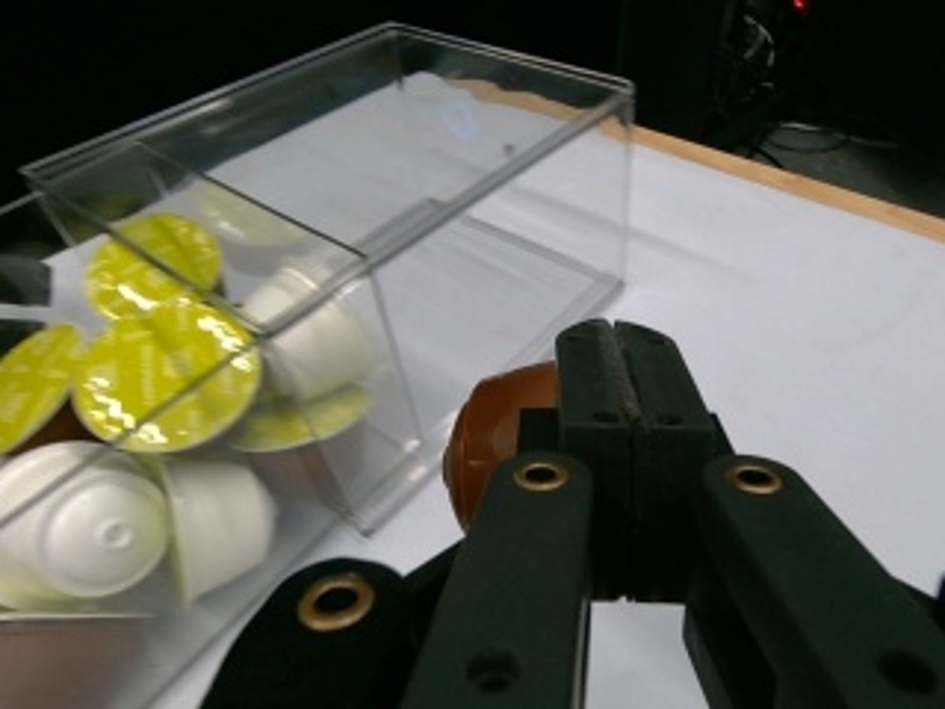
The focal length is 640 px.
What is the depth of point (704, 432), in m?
0.082
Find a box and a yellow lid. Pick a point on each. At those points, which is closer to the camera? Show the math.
Box: at (261, 279), depth ≈ 24.3 cm
Yellow lid: at (155, 358), depth ≈ 20.2 cm
Comparison: 20.2 < 24.3
Closer: yellow lid
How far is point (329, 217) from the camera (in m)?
0.357
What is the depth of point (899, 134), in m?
1.547
